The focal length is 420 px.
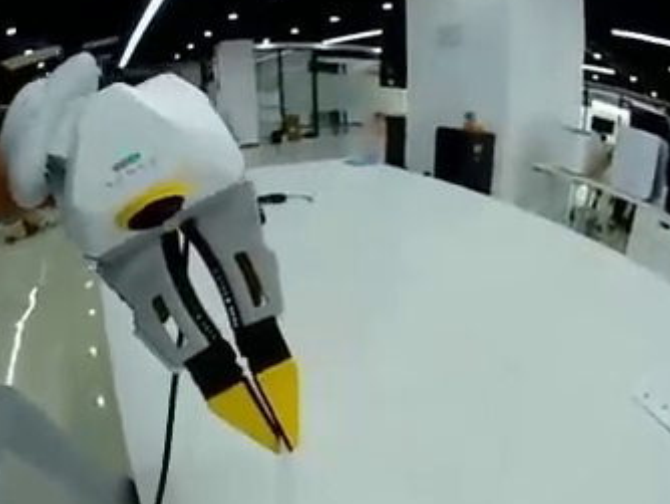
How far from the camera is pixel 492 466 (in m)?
0.350

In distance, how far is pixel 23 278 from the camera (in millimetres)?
3045

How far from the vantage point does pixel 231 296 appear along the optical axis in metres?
0.198

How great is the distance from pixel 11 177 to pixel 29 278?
383.7 cm

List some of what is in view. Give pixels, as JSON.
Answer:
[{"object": "black cable", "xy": [163, 478]}]

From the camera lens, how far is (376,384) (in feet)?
1.531

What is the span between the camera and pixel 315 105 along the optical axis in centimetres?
593.5

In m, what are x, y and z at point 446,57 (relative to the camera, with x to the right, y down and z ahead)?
(0.780, -1.435, 2.749)

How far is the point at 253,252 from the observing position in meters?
0.200

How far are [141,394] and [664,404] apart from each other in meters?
0.693

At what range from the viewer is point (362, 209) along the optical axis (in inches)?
45.29

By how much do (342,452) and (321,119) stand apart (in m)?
6.009

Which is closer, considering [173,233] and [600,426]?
[173,233]

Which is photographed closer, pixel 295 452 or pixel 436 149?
pixel 295 452

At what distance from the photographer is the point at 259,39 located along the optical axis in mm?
5814

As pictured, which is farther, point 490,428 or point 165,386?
point 165,386

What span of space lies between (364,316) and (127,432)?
1.188 ft

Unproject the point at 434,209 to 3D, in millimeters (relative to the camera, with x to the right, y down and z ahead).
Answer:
(279, -128, 1190)
